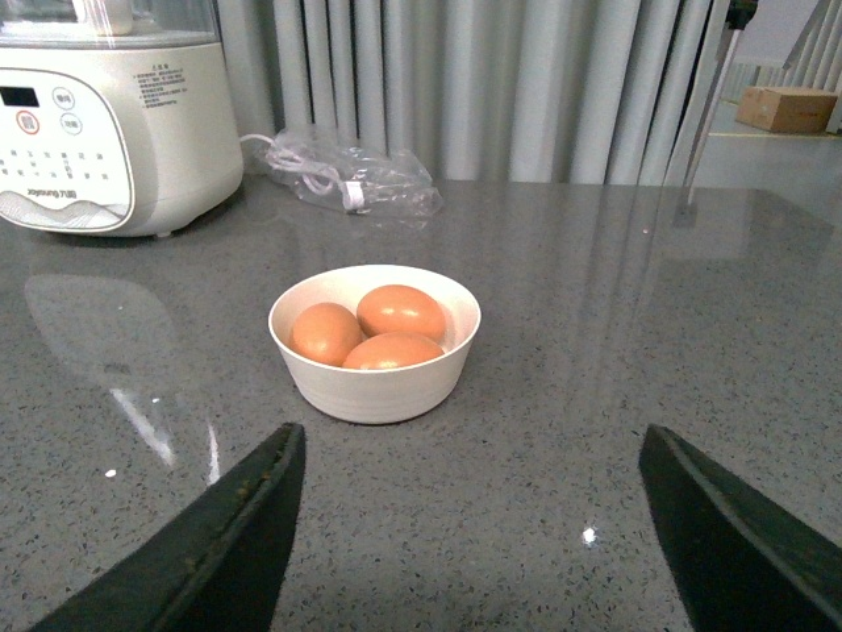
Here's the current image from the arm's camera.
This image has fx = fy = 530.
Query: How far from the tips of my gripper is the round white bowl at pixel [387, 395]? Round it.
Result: That's about 16 centimeters.
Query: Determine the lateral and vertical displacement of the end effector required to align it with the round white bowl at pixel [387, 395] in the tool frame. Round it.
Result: It's 3 centimeters left and 9 centimeters down in the gripper's frame.
